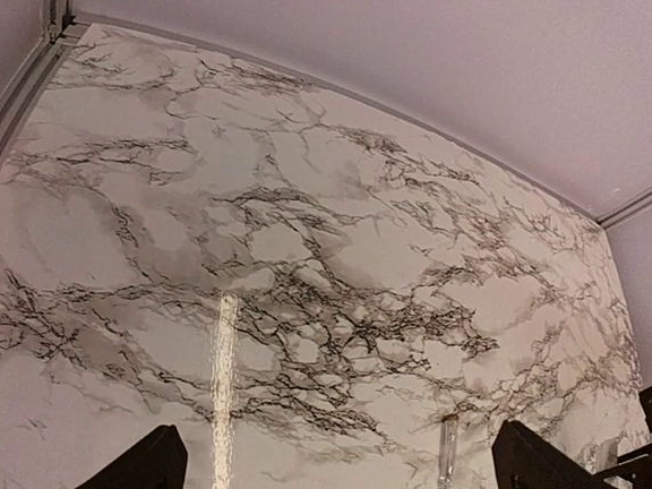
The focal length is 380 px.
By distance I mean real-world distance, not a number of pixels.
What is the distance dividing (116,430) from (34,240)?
0.518ft

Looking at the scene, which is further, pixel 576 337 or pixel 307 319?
pixel 576 337

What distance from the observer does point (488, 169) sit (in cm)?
58.8

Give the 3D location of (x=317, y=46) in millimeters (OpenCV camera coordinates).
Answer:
(-12, -254, 449)

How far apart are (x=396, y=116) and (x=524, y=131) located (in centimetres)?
24.2

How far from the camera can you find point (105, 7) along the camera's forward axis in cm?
35.6

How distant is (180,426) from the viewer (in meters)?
0.24

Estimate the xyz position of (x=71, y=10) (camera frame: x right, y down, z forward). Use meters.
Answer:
(-0.315, -0.289, 0.341)

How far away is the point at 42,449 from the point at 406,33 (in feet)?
1.84

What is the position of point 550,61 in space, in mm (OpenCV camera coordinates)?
(322, -266, 444)

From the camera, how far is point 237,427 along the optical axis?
0.26 meters

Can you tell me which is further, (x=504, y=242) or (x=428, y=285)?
(x=504, y=242)

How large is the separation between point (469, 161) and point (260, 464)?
515 millimetres

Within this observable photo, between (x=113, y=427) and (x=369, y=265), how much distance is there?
0.28 metres

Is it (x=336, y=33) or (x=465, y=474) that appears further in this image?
(x=336, y=33)

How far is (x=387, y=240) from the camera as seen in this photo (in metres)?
0.41

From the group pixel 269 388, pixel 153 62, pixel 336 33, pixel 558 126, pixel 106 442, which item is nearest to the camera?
pixel 106 442

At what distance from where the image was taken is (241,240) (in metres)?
0.33

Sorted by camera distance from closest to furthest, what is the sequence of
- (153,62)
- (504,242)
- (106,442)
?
(106,442), (153,62), (504,242)

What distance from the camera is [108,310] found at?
25.1cm

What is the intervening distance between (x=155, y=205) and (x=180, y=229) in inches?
1.23

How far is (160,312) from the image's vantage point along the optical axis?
27.0cm

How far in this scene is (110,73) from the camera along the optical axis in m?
0.34
